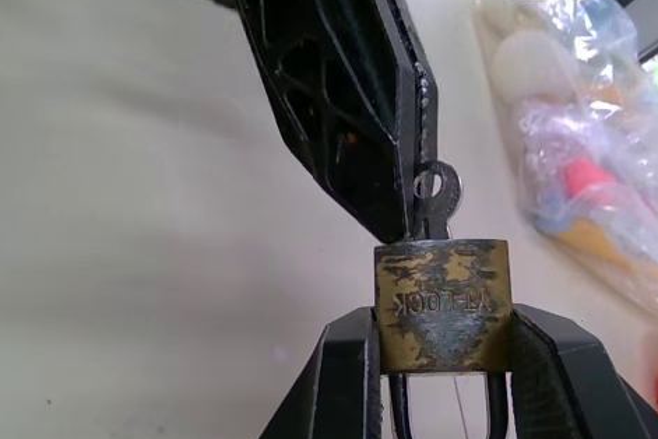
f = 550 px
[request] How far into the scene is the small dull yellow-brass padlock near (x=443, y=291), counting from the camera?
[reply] 0.098 m
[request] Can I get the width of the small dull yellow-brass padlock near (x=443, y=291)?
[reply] 0.024 m
